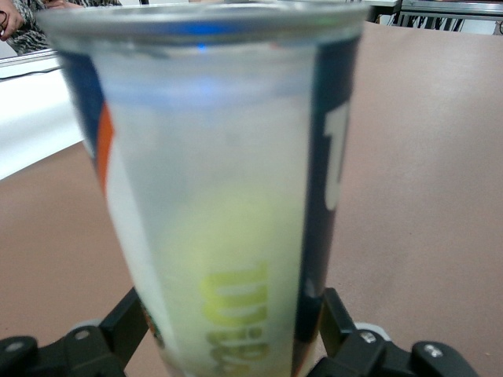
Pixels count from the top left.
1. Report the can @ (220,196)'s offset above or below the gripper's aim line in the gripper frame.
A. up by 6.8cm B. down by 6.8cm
A.
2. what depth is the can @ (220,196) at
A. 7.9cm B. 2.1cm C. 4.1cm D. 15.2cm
A.
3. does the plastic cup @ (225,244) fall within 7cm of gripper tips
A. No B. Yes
A.
